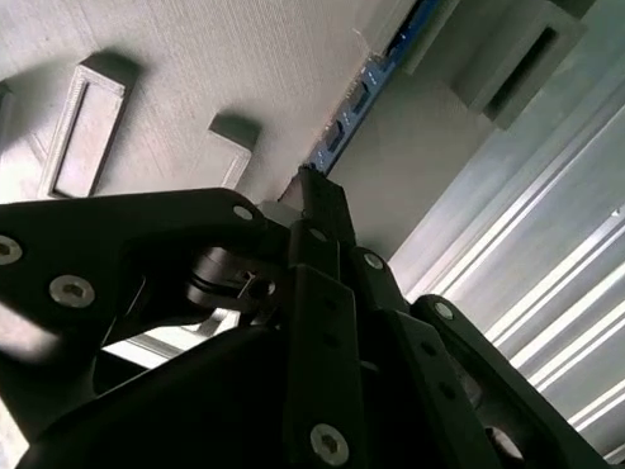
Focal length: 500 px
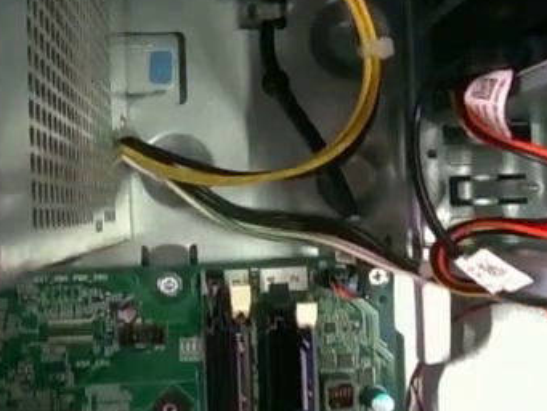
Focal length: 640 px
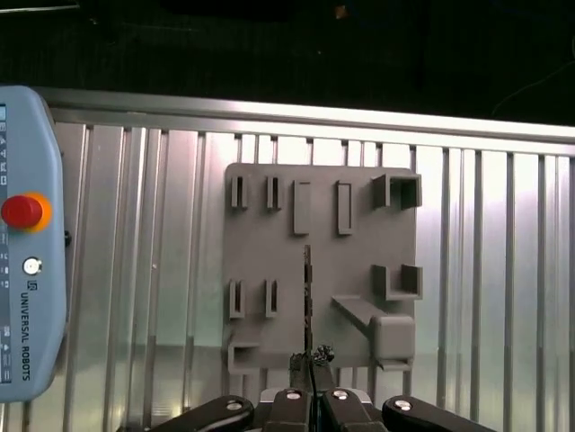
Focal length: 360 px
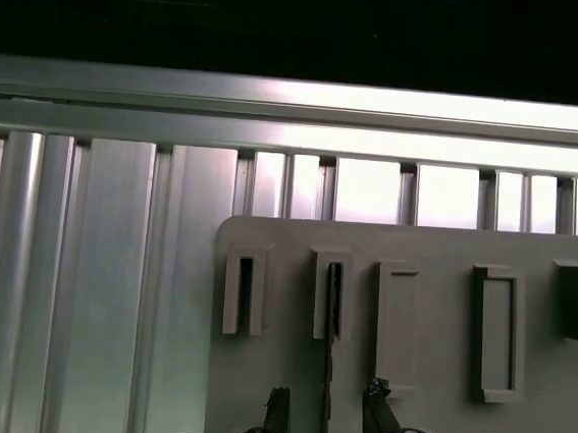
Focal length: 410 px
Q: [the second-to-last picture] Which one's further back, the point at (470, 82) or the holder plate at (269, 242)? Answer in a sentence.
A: The point at (470, 82) lies farther out.
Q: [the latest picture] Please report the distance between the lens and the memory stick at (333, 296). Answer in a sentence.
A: I'd say 16.4cm.
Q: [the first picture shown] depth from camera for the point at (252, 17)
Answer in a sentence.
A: Its depth is about 16.2cm.
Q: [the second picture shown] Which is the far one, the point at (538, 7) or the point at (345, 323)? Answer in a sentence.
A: The point at (345, 323) is the farther one.
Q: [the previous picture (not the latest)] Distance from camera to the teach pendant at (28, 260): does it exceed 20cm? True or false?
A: true
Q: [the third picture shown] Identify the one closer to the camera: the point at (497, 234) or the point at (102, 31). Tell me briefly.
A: The point at (497, 234), by the look of it.
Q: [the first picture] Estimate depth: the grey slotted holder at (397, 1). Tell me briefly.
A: Close to 13.9cm.
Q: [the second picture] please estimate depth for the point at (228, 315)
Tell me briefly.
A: 21.6cm or so.
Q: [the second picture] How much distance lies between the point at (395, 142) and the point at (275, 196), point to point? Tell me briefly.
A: ~4.9cm
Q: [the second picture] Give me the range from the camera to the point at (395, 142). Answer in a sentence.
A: The camera is 23.8cm from the point at (395, 142).
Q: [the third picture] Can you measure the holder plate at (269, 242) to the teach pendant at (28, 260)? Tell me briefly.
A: About 22.7cm.
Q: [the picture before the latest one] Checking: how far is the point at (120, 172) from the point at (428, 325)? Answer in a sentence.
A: I get 37.5cm.
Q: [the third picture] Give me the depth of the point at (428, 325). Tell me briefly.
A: Approximately 39.6cm.
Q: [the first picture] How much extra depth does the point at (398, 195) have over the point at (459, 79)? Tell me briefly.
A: 2.8cm behind.
